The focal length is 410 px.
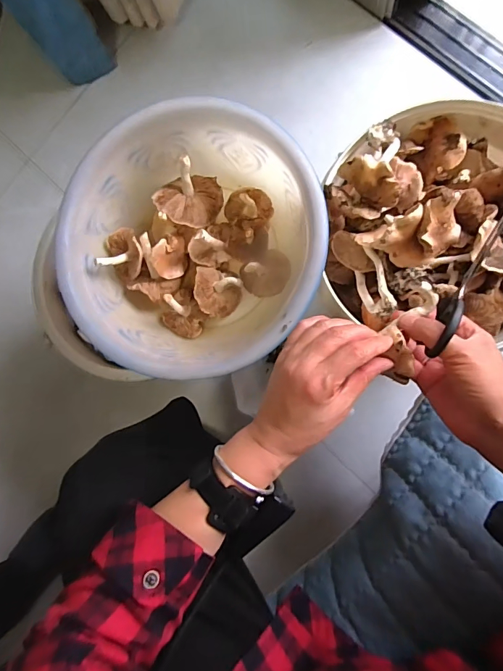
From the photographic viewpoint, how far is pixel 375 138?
466 mm

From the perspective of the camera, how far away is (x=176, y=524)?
1.088 feet

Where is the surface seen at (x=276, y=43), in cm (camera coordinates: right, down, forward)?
(5.2, -61.2, 86.5)

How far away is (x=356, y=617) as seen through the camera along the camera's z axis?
1.406 feet

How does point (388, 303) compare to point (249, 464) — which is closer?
point (249, 464)

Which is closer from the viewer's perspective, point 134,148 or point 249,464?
point 249,464

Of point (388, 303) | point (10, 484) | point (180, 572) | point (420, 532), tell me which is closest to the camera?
point (180, 572)

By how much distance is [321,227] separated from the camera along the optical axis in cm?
45.3

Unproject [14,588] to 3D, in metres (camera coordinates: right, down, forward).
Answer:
(-0.511, 0.543, 0.889)

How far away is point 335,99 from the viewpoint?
2.666 feet

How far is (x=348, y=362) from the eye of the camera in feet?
1.042

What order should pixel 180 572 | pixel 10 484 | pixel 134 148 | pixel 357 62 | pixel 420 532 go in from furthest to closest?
pixel 10 484 > pixel 357 62 > pixel 134 148 > pixel 420 532 > pixel 180 572

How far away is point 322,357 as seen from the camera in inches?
12.90

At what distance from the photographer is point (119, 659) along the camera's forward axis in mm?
294

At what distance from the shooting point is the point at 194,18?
86.3 centimetres

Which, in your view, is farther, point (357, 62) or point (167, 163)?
point (357, 62)

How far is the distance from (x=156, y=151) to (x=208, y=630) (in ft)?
1.790

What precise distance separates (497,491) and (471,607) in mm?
108

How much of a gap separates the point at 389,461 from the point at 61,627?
1.213 feet

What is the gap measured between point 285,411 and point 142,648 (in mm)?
210

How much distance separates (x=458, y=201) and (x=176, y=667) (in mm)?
545

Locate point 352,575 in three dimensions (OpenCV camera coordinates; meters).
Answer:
(0.111, 0.265, 0.455)

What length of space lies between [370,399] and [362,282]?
334 millimetres
